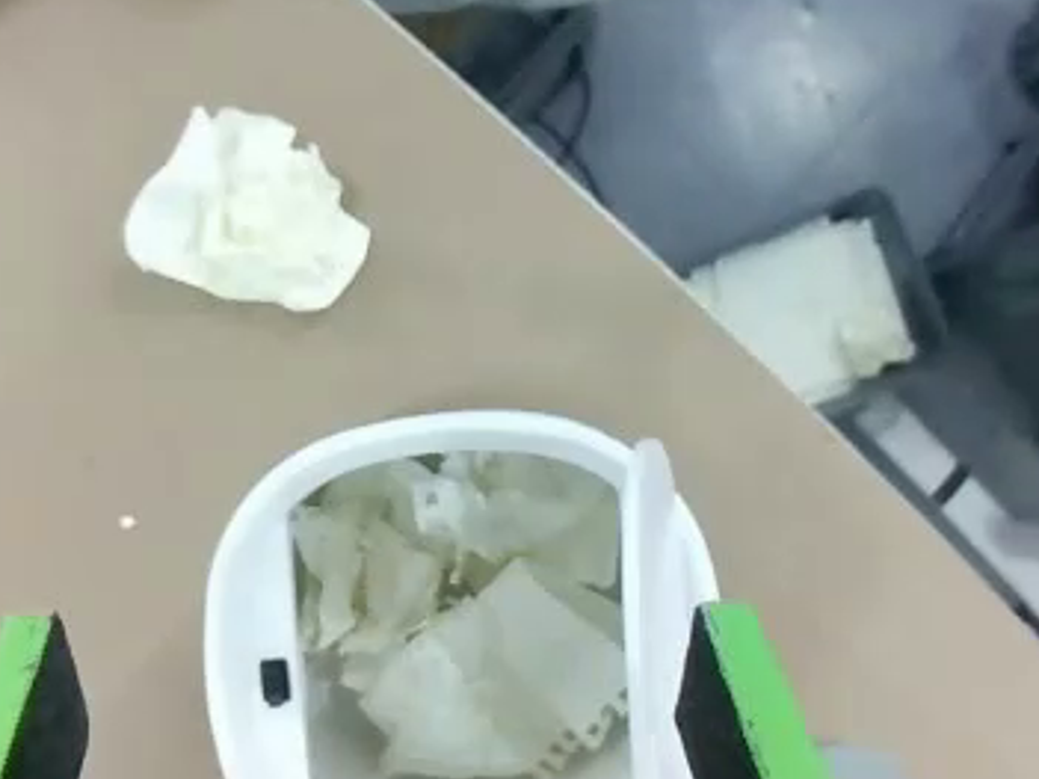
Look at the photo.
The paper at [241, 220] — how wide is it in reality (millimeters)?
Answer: 83 millimeters.
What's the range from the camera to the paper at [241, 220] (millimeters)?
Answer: 383 millimeters.
